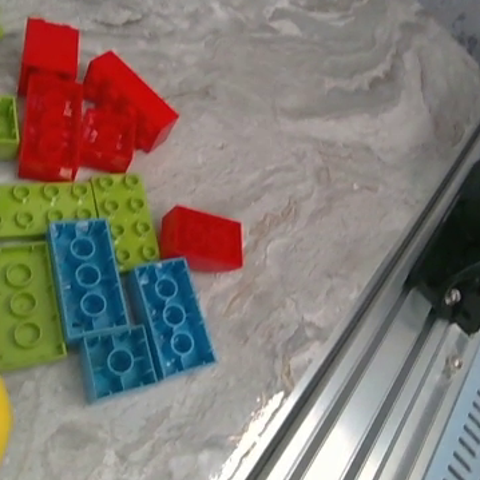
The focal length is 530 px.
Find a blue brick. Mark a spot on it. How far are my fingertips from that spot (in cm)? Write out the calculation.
Where the fingertips would meet: pixel (267, 402), depth ≈ 9.3 cm
Blue brick: pixel (88, 288), depth ≈ 27.4 cm
Forward = object depth − fingertip depth = 27.4 − 9.3 = 18.1 cm
Right of the fingertips ≈ -9.1 cm
Down from the fingertips ≈ 0.8 cm
Straight-line distance = √(forward² + right² + down²) = √(18.1² + (-9.1)² + 0.8²) = 20.3 cm
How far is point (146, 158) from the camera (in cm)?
35.5
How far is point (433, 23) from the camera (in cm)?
63.2
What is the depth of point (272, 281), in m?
0.357
